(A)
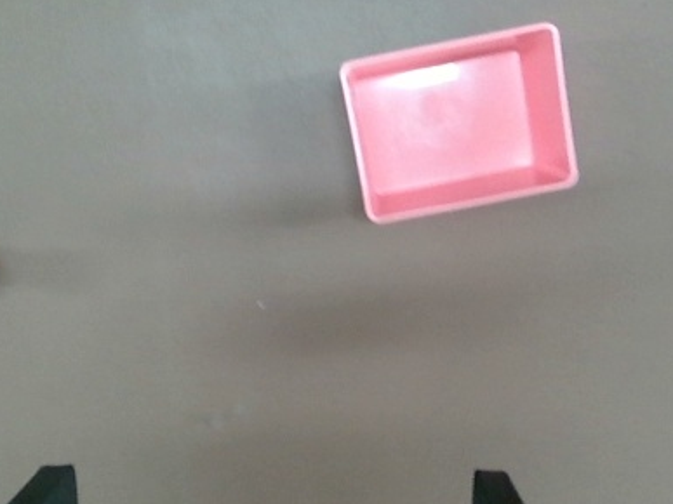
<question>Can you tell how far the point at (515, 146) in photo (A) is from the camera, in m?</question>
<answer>0.521 m</answer>
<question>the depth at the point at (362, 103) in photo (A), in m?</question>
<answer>0.513 m</answer>
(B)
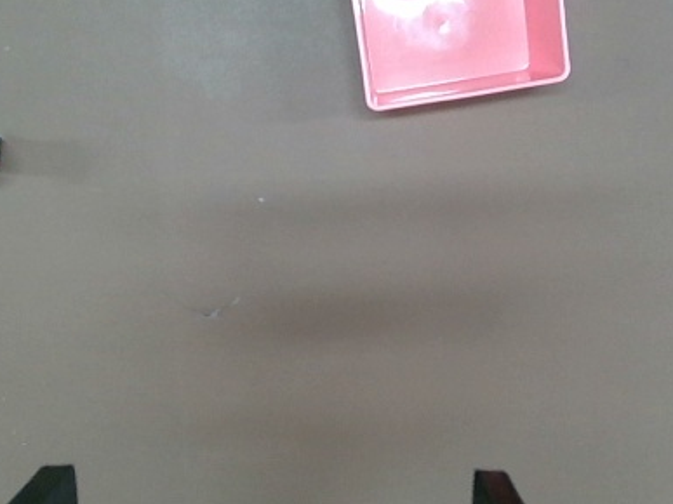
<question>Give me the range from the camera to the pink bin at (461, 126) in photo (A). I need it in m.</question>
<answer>0.517 m</answer>
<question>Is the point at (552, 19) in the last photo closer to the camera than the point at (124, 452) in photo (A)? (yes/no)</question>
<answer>Yes</answer>
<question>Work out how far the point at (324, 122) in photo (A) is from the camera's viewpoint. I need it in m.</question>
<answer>0.518 m</answer>
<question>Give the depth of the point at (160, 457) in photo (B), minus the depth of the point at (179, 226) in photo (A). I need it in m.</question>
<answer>0.088 m</answer>
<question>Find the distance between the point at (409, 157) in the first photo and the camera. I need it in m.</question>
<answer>0.522 m</answer>
